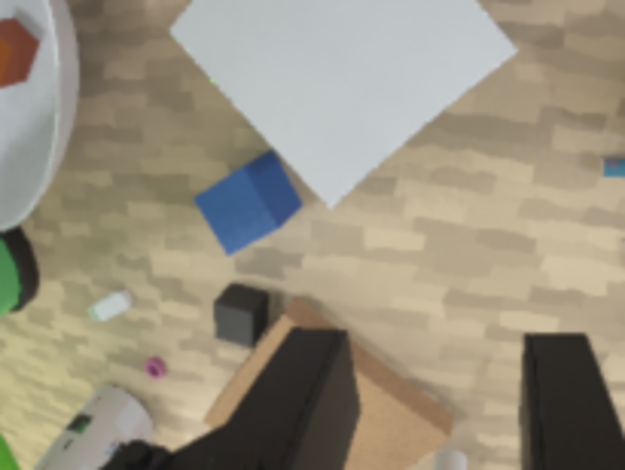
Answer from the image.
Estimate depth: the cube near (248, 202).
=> The camera is 27.2 centimetres from the cube near (248, 202).
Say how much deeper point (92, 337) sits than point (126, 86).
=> My estimate is 10.1 centimetres.
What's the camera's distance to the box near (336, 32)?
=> Roughly 20.2 centimetres.
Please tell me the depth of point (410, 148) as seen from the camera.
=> Somewhere near 27.1 centimetres.
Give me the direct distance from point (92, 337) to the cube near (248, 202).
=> Best guess: 23.5 centimetres.
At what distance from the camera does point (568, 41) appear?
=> Around 22.2 centimetres.
